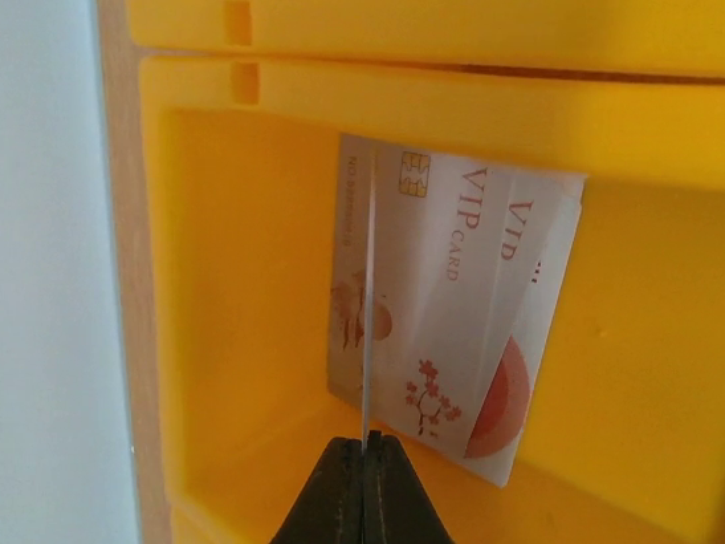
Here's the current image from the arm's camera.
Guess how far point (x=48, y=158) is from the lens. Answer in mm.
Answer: Approximately 280 mm.
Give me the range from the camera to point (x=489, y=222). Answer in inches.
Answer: Approximately 5.1 in.
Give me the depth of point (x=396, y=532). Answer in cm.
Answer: Approximately 6.1 cm.
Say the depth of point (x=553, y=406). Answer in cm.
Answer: Approximately 14.9 cm.
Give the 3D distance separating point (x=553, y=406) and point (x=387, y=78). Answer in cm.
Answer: Approximately 11.3 cm.
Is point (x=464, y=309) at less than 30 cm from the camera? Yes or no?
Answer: Yes.
